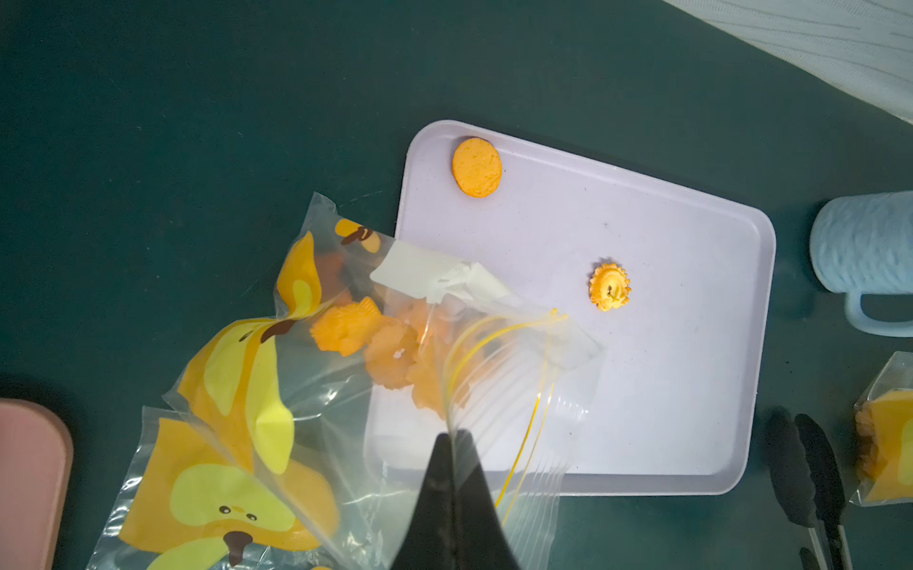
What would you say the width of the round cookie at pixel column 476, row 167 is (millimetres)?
It's about 41 millimetres across.

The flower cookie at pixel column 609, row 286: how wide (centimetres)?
4.0 centimetres

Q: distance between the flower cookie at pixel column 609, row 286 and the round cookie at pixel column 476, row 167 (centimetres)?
Around 15.4 centimetres.

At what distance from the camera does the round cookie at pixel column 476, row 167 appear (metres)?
The round cookie at pixel column 476, row 167 sits about 0.252 metres away.

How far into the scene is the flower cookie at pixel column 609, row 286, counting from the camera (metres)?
About 0.286 metres.

